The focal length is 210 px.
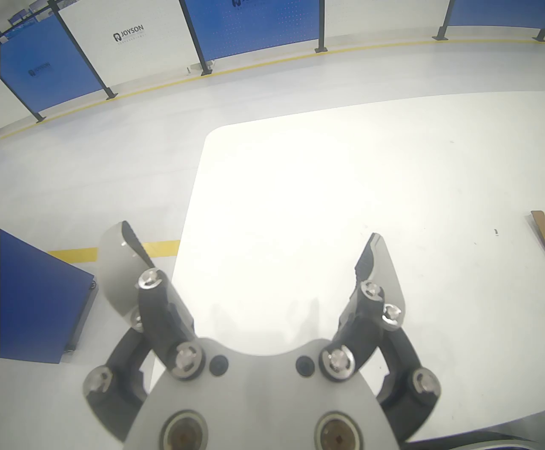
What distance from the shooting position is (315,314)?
0.255 metres

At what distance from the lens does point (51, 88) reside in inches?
100.82

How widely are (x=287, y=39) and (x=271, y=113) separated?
4.329 feet

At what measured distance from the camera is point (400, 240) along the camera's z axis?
288mm

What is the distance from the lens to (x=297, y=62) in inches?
93.86

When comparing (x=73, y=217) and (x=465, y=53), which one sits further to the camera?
(x=465, y=53)

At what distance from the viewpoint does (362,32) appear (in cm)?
221.2

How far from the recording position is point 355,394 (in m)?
0.052

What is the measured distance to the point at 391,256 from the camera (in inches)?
10.92

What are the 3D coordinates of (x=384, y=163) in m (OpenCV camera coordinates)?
(0.224, -0.114, 0.375)

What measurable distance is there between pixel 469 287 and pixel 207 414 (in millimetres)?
332

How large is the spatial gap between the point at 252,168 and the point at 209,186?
95mm

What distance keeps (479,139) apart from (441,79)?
2.141 meters

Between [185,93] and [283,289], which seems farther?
[185,93]

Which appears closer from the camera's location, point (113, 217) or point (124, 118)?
point (113, 217)

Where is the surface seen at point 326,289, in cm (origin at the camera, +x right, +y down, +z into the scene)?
(8.2, 8.6, 26.8)

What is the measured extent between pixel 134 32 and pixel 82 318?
302.1 cm

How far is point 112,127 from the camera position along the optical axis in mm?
2241

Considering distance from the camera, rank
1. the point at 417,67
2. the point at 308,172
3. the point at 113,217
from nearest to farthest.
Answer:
the point at 308,172 < the point at 113,217 < the point at 417,67

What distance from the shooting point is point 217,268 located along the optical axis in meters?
0.313

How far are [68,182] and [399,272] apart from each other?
254.4 centimetres

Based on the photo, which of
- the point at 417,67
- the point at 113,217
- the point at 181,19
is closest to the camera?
the point at 113,217

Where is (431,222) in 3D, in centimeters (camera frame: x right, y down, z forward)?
(24.9, -0.4, 29.5)
